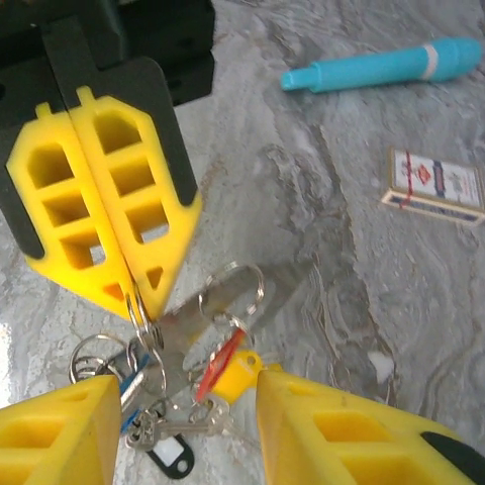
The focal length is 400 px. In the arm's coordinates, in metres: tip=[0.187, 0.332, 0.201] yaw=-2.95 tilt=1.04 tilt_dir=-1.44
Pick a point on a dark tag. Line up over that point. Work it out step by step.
Dark tag: pixel (176, 462)
Where the gripper would land: (163, 464)
Error right in the image ≈ 0.008 m
Error up in the image ≈ 0.001 m
Image right, in the arm's axes = (cos(yaw), sin(yaw)) = (cos(-2.95), sin(-2.95)) = (-0.982, -0.190)
Image up, in the arm's axes = (-sin(yaw), cos(yaw)) = (0.190, -0.982)
Move = error right × image right + error up × image up = 0.008 × (-0.982, -0.190) + 0.001 × (0.190, -0.982) = (-0.008, -0.003) m
New position = tip + move = (0.187, 0.332) + (-0.008, -0.003) = (0.179, 0.329) m
Distance to move = √((-0.008)² + (-0.003)²) = 0.009 m
Lined up before the move (within 0.02 m)? 0.009 < 0.02, so yes
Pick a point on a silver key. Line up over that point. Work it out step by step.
Silver key: pixel (212, 417)
Where the gripper would land: (163, 464)
Error right in the image ≈ 0.032 m
Error up in the image ≈ 0.026 m
Image right, in the arm's axes = (cos(yaw), sin(yaw)) = (cos(-2.95), sin(-2.95)) = (-0.982, -0.190)
Image up, in the arm's axes = (-sin(yaw), cos(yaw)) = (0.190, -0.982)
Move = error right × image right + error up × image up = 0.032 × (-0.982, -0.190) + 0.026 × (0.190, -0.982) = (-0.026, -0.032) m
New position = tip + move = (0.187, 0.332) + (-0.026, -0.032) = (0.161, 0.300) m
Distance to move = √((-0.026)² + (-0.032)²) = 0.041 m
Lined up before the move (within 0.02 m)? 0.041 ≥ 0.02, so no
